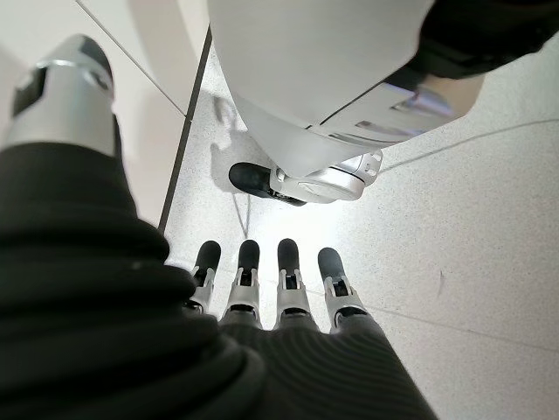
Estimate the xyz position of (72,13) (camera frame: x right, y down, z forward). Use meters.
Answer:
(-0.168, -0.162, 0.254)

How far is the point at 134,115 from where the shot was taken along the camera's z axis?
1.240 feet

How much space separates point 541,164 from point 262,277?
68.6cm

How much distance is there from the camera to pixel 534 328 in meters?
0.625

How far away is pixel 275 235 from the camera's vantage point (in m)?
0.606

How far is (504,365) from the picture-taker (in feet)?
2.023

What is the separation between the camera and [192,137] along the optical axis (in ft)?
2.006

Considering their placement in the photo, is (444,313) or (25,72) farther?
(444,313)

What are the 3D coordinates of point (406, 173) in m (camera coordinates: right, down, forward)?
(0.326, -0.047, 0.626)

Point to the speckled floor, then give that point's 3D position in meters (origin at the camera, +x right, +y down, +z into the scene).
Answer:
(472, 227), at (0.469, 0.074, 0.629)

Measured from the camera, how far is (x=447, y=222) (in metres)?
0.625

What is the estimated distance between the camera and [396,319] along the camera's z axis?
60.6cm

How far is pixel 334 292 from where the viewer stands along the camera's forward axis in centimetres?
11.3

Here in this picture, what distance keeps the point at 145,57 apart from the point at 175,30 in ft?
0.308

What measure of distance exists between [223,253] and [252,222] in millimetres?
92

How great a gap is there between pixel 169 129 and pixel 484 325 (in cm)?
77.1

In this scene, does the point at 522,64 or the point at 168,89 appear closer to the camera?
the point at 168,89

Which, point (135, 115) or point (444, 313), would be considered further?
point (444, 313)
